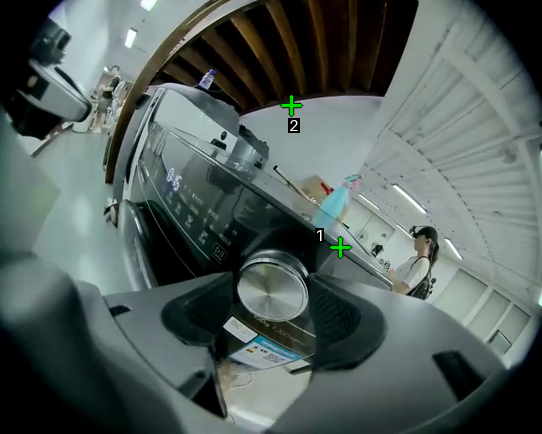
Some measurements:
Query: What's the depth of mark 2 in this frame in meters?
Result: 1.373 m
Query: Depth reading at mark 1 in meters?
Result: 0.096 m
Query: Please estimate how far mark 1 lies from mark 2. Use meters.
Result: 1.925 m
